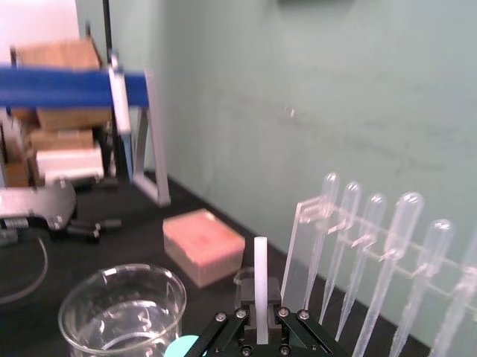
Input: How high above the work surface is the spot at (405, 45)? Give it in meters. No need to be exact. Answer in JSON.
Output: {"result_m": 0.37}
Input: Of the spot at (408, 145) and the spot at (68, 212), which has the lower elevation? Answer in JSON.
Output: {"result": "spot at (68, 212)"}
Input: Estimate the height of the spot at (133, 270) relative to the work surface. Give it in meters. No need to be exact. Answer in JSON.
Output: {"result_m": 0.11}
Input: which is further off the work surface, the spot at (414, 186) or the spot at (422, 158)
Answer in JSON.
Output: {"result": "spot at (422, 158)"}
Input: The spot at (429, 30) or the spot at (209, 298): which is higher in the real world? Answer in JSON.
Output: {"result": "spot at (429, 30)"}
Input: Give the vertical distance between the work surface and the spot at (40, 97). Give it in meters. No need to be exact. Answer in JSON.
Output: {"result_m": 0.22}
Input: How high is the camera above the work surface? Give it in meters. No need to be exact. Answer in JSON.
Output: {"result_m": 0.30}
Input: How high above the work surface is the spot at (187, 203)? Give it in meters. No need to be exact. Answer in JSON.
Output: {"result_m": 0.00}
